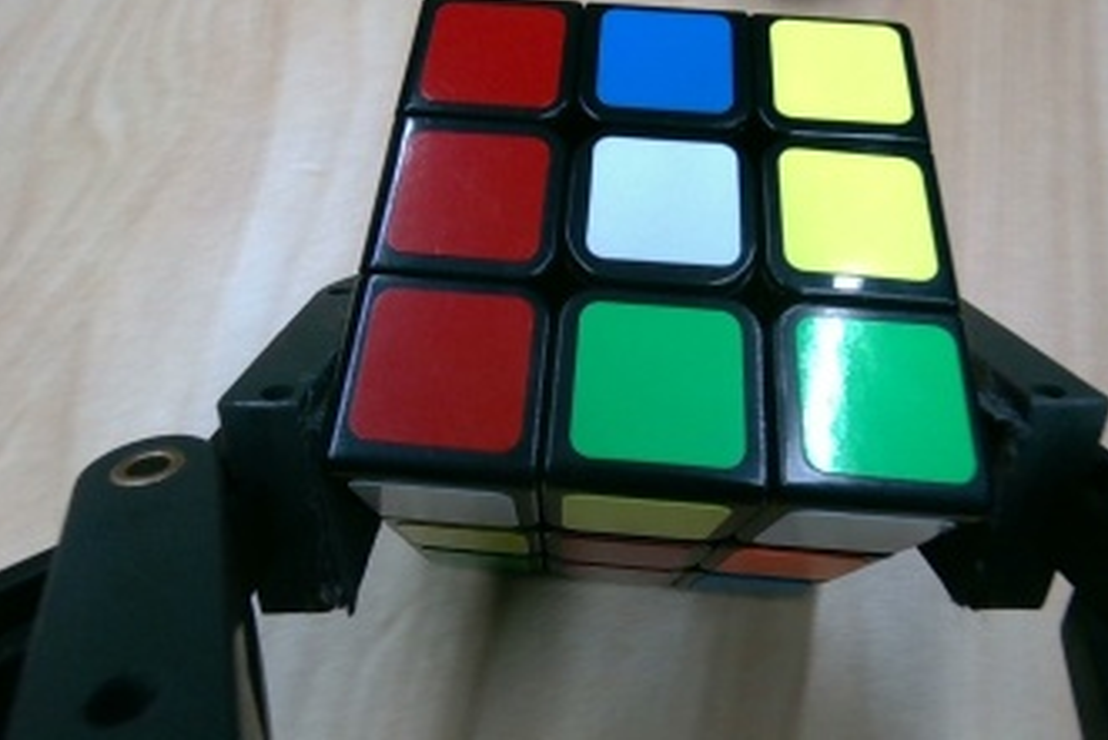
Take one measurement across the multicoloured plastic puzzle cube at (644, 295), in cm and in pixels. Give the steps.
True size ≈ 5.7 cm
Endpoints: (363, 278), (958, 315)
Size in the image = √((958 - 363)² + (315 - 278)²) = 596 px
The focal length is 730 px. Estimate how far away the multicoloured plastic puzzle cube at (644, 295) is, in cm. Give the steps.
Distance from the camera = focal length · true size / size in the image = 730 · 5.7 / 596 = 7.0 cm
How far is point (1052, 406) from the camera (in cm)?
6.7
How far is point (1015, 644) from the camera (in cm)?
10.6
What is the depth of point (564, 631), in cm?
10.7
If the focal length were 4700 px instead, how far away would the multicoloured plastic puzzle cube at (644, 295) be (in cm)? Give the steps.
Distance from the camera = focal length · true size / size in the image = 4700 · 5.7 / 596 = 44.9 cm
